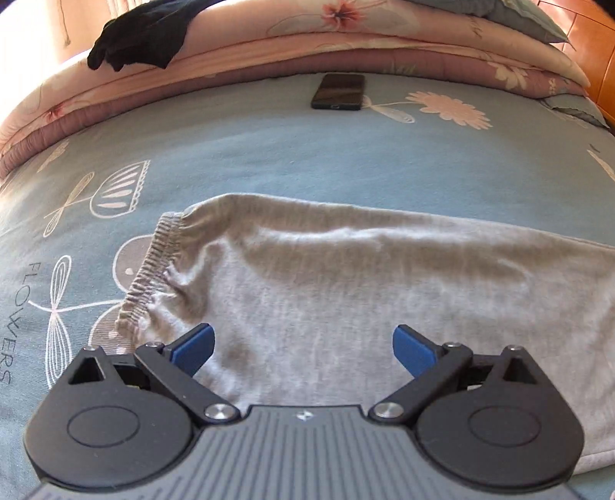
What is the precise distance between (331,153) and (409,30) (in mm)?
430

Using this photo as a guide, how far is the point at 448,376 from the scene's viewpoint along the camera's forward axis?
0.229ft

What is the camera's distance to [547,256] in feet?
0.625

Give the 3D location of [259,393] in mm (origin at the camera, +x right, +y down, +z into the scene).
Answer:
(-26, 77, 150)

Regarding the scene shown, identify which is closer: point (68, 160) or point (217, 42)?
point (68, 160)

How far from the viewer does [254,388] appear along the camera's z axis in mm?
152

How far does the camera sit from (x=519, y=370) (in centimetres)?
6.9

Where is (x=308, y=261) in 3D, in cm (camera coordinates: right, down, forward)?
(0.2, 0.2, 19.3)

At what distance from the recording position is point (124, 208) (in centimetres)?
25.4

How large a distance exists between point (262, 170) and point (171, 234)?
0.419ft

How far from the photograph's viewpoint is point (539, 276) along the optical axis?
0.181 m

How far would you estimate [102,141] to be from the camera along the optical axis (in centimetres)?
39.0

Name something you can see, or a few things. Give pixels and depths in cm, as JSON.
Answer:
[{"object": "pale blue flower-printed bedsheet", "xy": [292, 154], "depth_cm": 29.3}, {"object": "elastic ankle cuff", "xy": [148, 277], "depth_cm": 17.1}, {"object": "black phone", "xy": [338, 92], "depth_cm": 40.7}]

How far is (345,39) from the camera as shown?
0.444 meters

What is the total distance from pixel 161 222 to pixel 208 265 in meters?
0.048

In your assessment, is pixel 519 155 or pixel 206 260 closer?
pixel 206 260

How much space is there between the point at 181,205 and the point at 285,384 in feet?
0.622

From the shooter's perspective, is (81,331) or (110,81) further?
(110,81)
